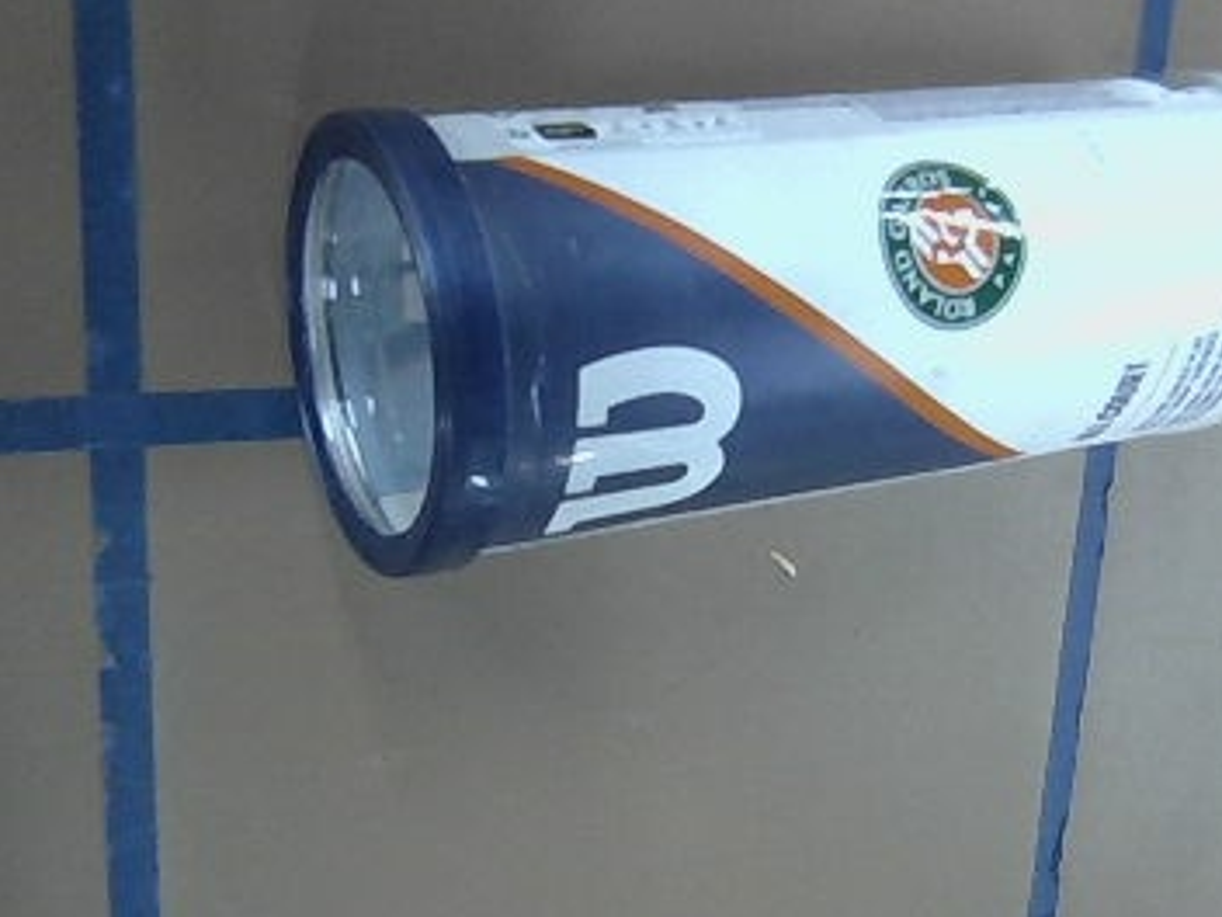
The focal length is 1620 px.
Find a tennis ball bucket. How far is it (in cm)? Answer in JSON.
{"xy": [574, 317], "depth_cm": 24.9}
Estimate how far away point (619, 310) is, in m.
0.25
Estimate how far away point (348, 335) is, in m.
0.28
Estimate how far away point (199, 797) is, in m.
0.32
